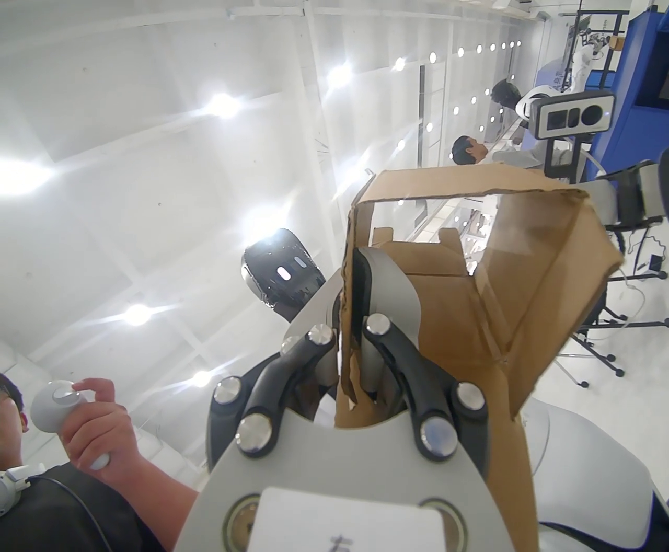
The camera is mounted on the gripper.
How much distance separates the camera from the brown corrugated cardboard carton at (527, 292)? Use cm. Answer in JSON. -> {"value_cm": 11.1}
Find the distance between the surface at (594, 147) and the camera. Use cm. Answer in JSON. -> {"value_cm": 114.9}
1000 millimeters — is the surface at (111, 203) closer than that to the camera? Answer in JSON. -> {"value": false}
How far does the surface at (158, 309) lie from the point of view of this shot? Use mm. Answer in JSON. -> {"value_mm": 3299}
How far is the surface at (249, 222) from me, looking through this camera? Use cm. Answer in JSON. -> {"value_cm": 384.9}
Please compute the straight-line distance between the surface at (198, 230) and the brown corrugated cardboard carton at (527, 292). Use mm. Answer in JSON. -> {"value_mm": 3967}
